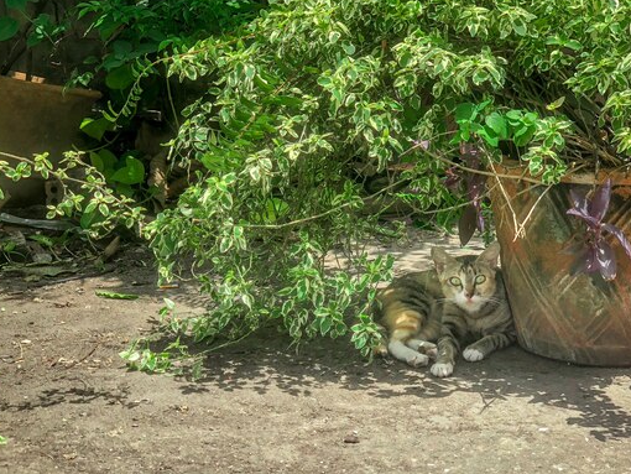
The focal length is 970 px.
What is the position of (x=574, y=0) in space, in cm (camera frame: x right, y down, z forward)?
(95, -87, 356)

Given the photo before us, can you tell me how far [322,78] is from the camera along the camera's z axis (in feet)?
11.8

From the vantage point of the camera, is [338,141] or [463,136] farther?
[338,141]

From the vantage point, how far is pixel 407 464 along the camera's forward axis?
3.04m

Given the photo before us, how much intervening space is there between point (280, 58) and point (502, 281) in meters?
1.44

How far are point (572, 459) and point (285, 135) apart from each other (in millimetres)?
1664

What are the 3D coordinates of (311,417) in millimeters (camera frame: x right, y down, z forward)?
(-16, 649, 3475)

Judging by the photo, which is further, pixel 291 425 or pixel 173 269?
pixel 173 269

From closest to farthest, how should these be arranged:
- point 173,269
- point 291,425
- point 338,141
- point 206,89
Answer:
point 291,425, point 338,141, point 173,269, point 206,89

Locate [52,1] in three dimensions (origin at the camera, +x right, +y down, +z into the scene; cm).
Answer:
(-189, -169, 703)

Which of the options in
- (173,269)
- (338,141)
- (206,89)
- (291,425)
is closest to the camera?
(291,425)

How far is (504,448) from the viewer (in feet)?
10.3

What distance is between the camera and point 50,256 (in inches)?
232

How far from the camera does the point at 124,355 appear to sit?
145 inches

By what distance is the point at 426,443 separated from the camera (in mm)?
3211

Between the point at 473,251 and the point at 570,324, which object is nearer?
the point at 570,324

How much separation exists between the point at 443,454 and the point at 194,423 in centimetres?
89

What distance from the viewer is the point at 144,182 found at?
22.6 feet

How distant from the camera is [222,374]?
13.0ft

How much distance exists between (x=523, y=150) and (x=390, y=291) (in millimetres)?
973

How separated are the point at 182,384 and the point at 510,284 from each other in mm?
1444

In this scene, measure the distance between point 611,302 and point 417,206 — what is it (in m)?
2.89

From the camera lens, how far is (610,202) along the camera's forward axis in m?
3.75
